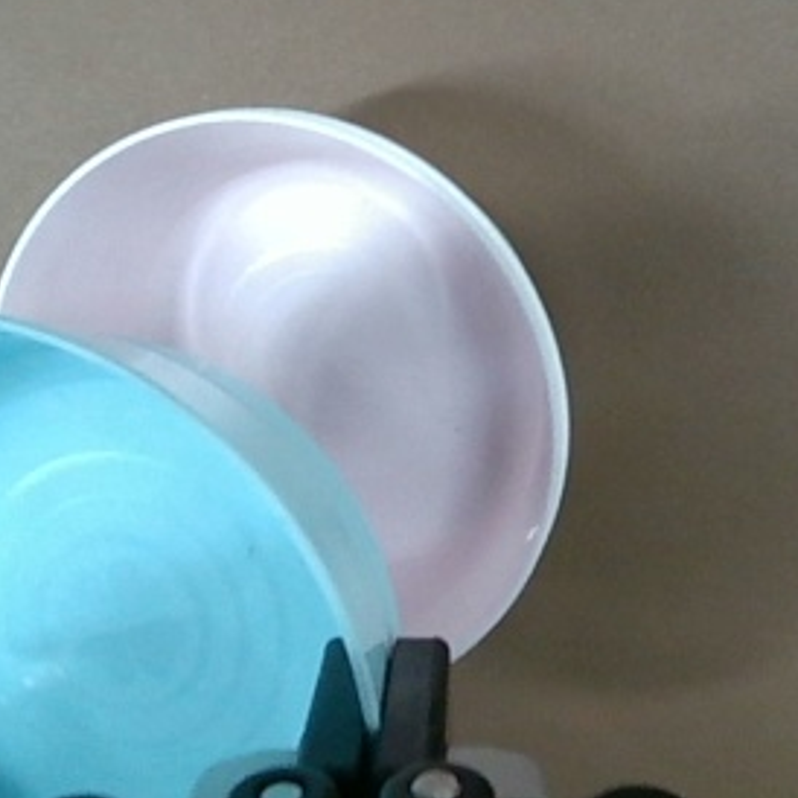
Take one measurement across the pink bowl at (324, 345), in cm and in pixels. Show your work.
Actual size: about 11.9 cm
Edge pixels: (103, 151), (558, 510)
Size in pixels = sqrt((558 - 103)^2 + (510 - 151)^2) = 580 px
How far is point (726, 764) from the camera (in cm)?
26.9
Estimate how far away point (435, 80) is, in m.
0.256
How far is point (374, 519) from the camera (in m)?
0.263
